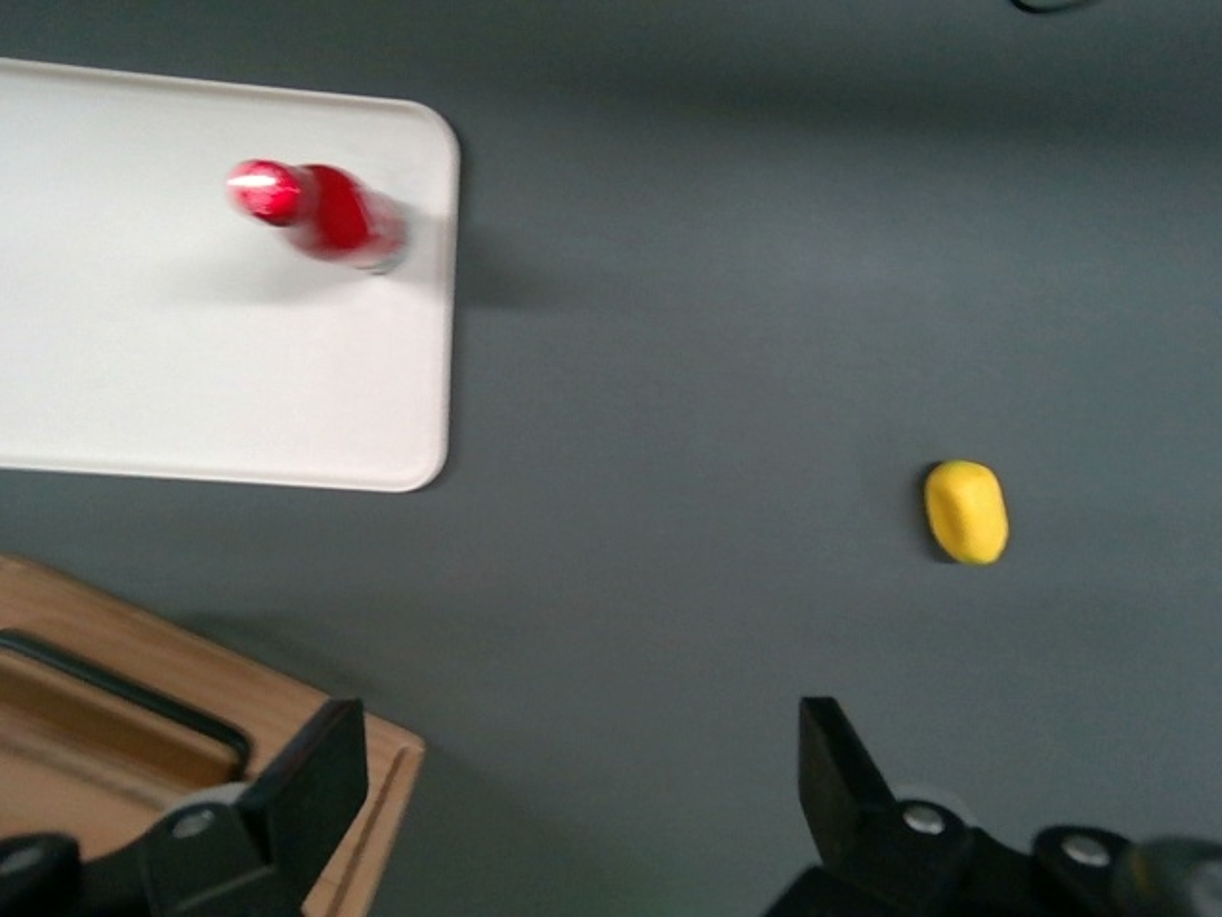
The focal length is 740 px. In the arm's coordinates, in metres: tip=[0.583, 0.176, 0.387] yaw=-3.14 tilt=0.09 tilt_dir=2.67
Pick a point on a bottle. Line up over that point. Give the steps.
Bottle: at (337, 220)
Going straight down, the gripper lands at: (566, 442)
Offset right in the picture: about -0.117 m
Offset up in the picture: about 0.140 m
Picture right, in the arm's axes = (cos(yaw), sin(yaw)) = (cos(-3.14), sin(-3.14)) = (-1.000, -0.002)
Picture up, in the arm's axes = (-sin(yaw), cos(yaw)) = (0.002, -1.000)
Move = offset right * picture right + offset up * picture up = -0.117 * (-1.000, -0.002) + 0.140 * (0.002, -1.000) = (0.117, -0.140) m
Target = tip + move = (0.583, 0.176) + (0.117, -0.140) = (0.700, 0.036) m
Distance to move = sqrt(0.117^2 + (-0.140)^2) = 0.182 m
Lined up before the move (within 0.02 m)? 0.182 >= 0.02, so no
